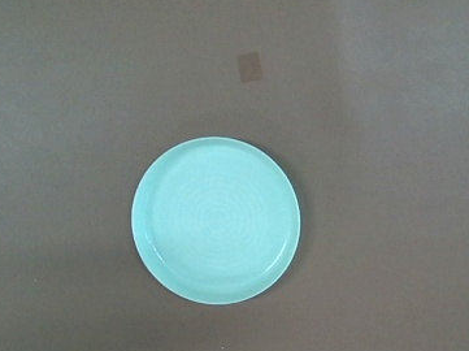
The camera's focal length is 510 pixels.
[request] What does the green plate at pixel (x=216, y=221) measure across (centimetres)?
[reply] 18.7 cm
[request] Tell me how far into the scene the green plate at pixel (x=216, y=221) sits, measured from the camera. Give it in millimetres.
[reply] 564 mm
